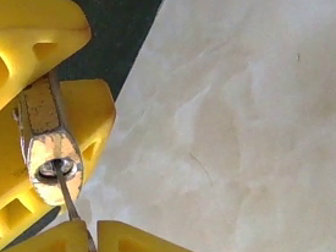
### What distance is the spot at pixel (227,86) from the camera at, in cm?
14.8

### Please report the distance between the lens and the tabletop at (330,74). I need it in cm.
11.8

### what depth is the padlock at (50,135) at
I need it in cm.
9.9

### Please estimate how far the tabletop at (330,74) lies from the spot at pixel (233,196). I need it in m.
0.044

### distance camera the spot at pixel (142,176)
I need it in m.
0.183

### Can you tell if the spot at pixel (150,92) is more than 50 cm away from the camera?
no

